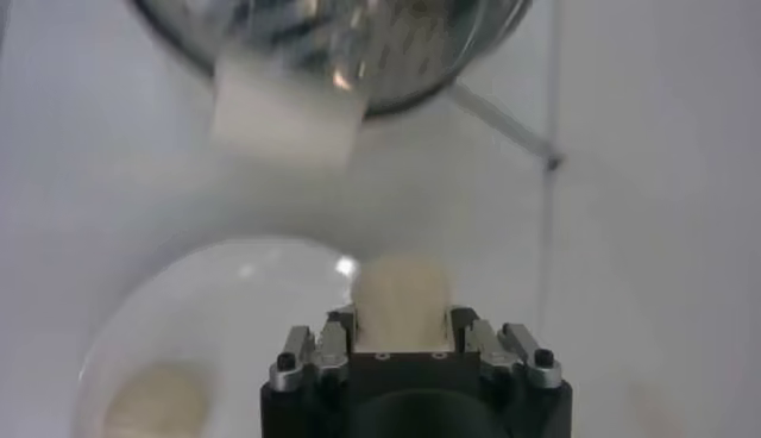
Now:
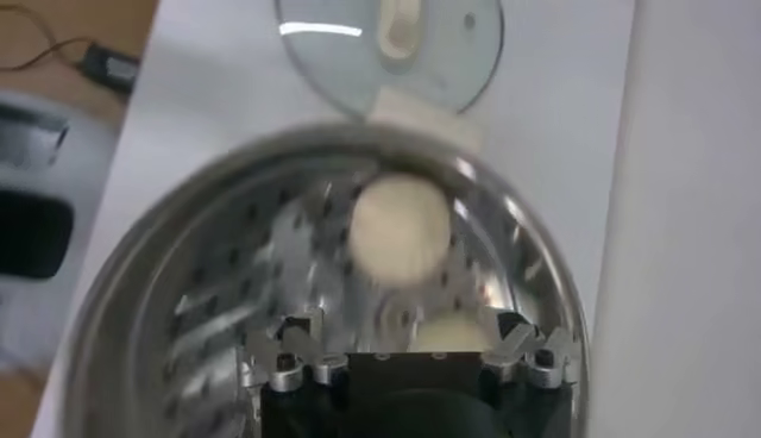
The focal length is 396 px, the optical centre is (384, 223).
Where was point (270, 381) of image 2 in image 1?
on the gripper
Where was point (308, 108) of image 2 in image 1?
out of view
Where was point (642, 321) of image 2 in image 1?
[588, 66]
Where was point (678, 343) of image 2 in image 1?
[619, 87]
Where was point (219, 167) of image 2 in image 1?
out of view
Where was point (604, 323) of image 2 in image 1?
[555, 63]
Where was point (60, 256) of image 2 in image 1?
out of view
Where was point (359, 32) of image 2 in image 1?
out of view
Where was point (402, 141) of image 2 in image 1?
out of view
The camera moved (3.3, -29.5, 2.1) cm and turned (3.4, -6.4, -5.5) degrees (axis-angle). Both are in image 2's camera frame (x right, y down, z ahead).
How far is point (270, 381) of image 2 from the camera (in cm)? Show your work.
In image 1: it moves with the camera, so can't triangulate
Depth by eye ≈ 14.0 cm
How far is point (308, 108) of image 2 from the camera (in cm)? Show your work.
In image 1: out of view, so can't triangulate
Depth by eye ≈ 44.1 cm
